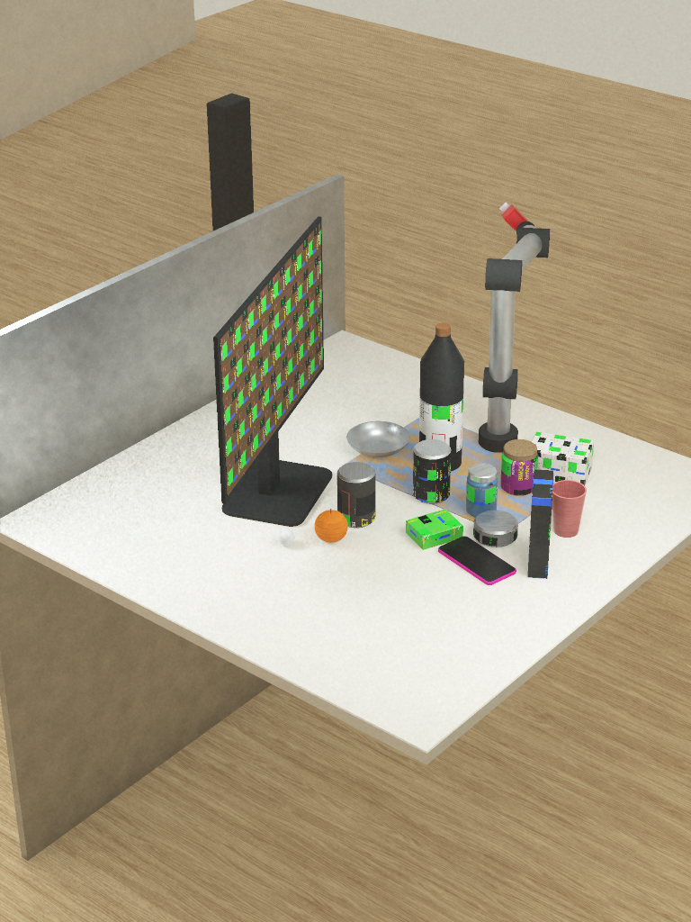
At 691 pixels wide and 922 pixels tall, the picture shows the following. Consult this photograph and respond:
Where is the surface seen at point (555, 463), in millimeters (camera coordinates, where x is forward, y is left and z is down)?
(3636, -421, 5)

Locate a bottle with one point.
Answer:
[443,393]

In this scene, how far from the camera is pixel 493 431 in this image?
375.7 centimetres

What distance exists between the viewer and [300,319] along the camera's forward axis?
358.8 centimetres

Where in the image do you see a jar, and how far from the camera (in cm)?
(481, 489), 350.7 cm

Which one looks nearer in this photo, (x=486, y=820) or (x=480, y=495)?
(x=480, y=495)

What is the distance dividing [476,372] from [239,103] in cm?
128.5

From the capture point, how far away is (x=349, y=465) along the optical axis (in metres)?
3.513

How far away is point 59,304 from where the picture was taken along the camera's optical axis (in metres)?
3.516

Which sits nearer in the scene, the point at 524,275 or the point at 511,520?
the point at 511,520

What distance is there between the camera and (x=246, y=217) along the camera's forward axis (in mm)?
3873

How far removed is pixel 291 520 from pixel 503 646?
55.1 cm

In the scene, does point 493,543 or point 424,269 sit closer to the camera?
point 493,543

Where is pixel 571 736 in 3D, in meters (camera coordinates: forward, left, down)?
(4.333, -0.540, 0.659)

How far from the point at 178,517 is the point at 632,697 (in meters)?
1.448

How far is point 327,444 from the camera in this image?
12.475ft

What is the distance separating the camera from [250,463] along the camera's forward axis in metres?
3.434

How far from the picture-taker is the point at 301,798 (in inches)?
163.57

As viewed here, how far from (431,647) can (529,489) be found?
542 mm
